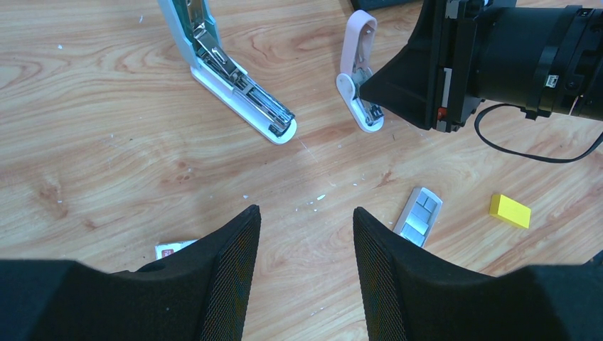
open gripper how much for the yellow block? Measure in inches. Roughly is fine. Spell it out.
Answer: One inch.
